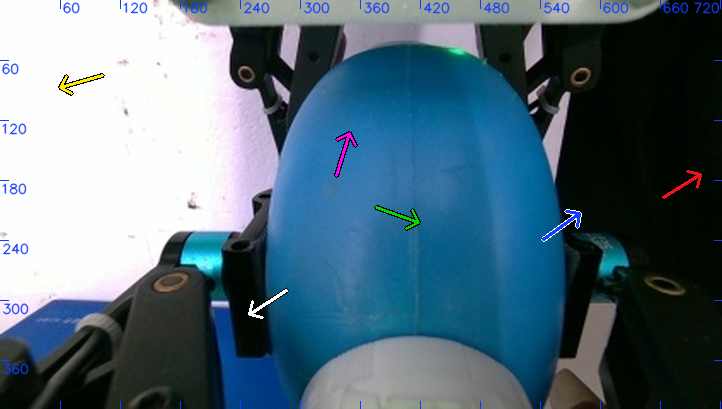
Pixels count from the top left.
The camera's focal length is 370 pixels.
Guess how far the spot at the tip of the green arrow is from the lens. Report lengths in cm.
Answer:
~6.5 centimetres
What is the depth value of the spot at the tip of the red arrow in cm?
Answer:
~27.3 centimetres
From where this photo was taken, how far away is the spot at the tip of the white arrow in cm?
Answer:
~8.1 centimetres
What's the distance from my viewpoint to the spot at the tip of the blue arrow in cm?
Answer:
~33.7 centimetres
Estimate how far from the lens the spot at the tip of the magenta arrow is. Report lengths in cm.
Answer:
~7.0 centimetres
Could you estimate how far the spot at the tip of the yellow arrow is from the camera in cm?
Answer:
~24.6 centimetres
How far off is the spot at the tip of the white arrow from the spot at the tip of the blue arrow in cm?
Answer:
~34.2 centimetres
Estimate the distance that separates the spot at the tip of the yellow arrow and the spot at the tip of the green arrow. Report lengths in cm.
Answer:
~29.1 centimetres
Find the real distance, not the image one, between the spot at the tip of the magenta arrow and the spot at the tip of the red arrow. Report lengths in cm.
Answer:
~32.6 centimetres
